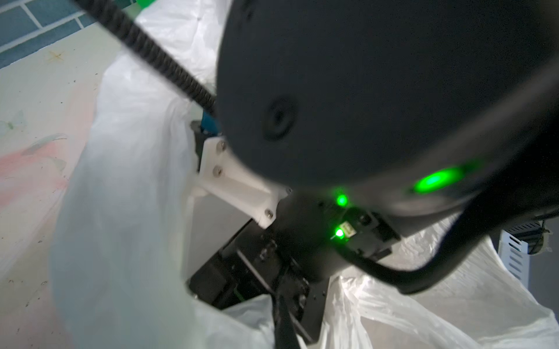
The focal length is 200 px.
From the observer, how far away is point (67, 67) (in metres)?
0.341

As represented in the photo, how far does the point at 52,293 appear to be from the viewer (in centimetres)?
21.3

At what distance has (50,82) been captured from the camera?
12.81 inches

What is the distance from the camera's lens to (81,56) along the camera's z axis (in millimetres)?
353

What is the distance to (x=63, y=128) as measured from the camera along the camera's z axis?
0.294m

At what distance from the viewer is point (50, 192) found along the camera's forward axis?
256mm

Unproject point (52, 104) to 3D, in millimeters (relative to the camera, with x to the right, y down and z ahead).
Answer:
(-349, -126, 310)

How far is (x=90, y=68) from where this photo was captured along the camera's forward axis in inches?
13.57

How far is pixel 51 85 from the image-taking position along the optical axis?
32.3 centimetres

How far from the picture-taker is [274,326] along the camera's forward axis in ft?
0.263
